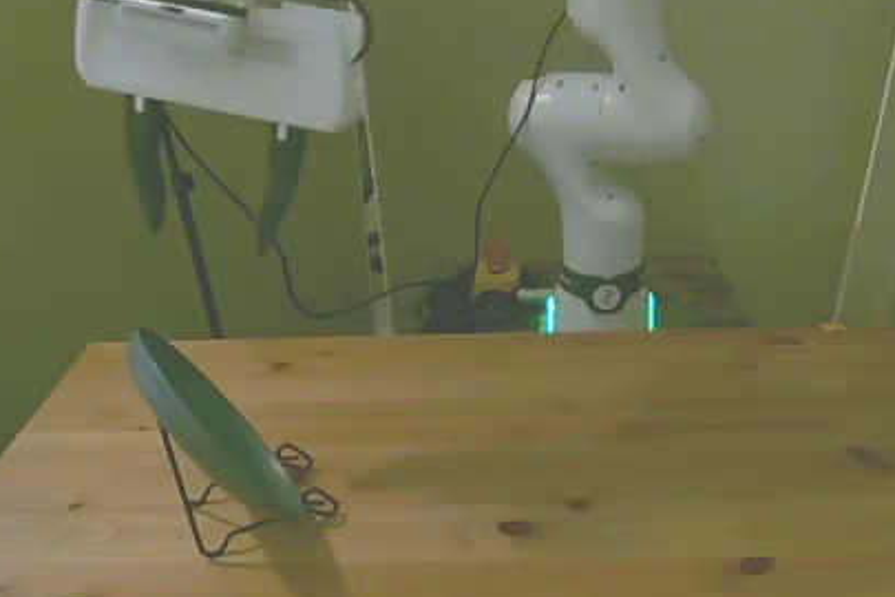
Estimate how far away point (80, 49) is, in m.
0.606
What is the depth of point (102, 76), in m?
0.612
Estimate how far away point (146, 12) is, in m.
0.593
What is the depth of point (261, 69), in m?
0.592
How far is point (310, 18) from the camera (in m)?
0.574
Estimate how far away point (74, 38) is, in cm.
60.2
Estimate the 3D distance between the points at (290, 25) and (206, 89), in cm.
7.7
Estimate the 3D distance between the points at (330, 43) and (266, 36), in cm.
4.6
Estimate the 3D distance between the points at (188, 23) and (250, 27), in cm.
4.5
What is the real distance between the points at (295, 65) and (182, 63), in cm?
8.2
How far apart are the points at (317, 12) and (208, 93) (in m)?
0.097
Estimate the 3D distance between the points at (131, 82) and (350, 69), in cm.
15.7
